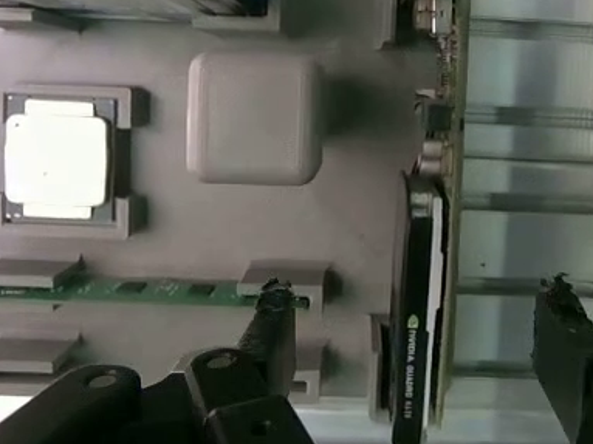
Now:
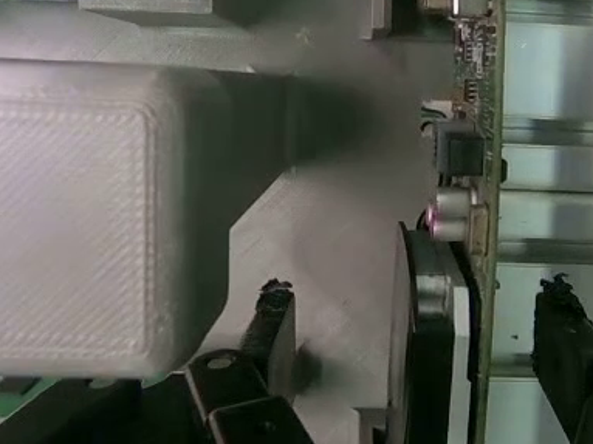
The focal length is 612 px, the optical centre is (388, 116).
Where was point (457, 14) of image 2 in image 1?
[435, 33]
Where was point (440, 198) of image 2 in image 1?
[425, 146]
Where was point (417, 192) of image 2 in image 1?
[413, 150]
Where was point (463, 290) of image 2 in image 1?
[438, 198]
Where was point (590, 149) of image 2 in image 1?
[539, 128]
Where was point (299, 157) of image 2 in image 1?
[329, 131]
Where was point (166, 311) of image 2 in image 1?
[305, 154]
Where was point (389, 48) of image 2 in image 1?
[393, 54]
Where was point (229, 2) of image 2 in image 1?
[287, 22]
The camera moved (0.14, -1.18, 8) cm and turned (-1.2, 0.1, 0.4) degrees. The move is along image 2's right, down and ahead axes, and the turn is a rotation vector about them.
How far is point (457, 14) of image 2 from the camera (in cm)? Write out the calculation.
Match in image 1: (435, 33)
Lens distortion: small
Without the rotation = (435, 33) rotated by (1.2, -0.1, -0.4) degrees = (433, 20)
Disparity in x = 433 - 457 = -24 px
Pixels from centre = 433 - 388 = 45 px
Depth = (focal length × move right - pixels from centre × move ahead) / disparity = (612 × 0.14 - 45 × 8) / (-24) = (85.68 - 360) / (-24) = -274.32 / (-24) = 11.4 cm
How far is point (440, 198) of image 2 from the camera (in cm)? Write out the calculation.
Match in image 1: (425, 146)
Lens distortion: small
Without the rotation = (425, 146) rotated by (1.2, -0.1, -0.4) degrees = (424, 133)
Disparity in y = 133 - 198 = -65 px
Pixels from centre = 133 - 116 = 17 px
Depth = (focal length × move down - pixels from centre × move ahead) / disparity = (612 × (-1.18) - 17 × 8) / (-65) = (-722.16 - 136) / (-65) = -858.16 / (-65) = 13.2 cm
